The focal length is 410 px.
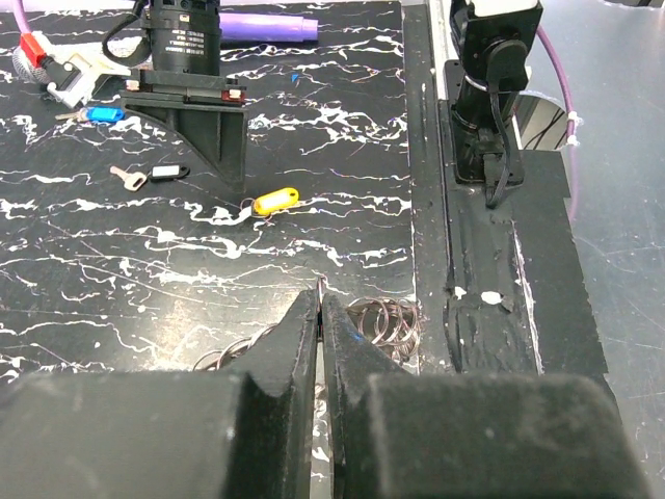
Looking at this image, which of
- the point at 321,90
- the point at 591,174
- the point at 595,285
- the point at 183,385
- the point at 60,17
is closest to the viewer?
the point at 183,385

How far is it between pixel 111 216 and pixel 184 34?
215 millimetres

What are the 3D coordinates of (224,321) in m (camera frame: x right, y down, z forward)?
(-0.091, 0.063, 0.372)

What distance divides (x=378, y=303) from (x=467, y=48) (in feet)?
0.808

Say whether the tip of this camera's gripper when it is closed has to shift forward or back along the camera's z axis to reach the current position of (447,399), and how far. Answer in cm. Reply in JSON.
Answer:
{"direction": "back", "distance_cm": 11.7}

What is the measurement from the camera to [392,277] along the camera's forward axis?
1.263 ft

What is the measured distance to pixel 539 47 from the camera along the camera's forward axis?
0.539m

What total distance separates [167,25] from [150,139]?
19.9cm

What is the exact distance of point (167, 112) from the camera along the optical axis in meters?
0.335

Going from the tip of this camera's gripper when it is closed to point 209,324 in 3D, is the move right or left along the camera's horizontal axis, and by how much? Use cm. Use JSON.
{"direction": "left", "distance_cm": 10.4}

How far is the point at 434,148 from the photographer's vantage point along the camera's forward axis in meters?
0.467

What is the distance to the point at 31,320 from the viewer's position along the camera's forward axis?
0.385 m

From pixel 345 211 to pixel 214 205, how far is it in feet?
0.463

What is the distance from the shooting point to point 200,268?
40.2 cm

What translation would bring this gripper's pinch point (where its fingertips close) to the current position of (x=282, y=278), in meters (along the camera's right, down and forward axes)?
(-0.039, 0.006, 0.242)

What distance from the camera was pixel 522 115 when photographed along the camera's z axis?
482mm

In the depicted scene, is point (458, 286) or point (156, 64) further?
point (458, 286)

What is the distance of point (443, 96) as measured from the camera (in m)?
0.509

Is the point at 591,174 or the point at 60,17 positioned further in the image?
the point at 60,17

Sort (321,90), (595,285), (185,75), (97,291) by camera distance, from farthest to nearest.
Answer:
1. (321,90)
2. (97,291)
3. (595,285)
4. (185,75)

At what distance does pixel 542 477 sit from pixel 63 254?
0.485 meters

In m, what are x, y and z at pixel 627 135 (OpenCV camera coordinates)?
(0.343, -0.133, 0.456)

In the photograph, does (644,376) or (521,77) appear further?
(521,77)

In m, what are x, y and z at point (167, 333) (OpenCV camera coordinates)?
(-0.143, 0.073, 0.370)

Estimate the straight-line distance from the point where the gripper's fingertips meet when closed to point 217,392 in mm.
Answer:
110

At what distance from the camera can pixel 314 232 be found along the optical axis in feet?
1.359

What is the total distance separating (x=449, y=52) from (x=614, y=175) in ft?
0.856
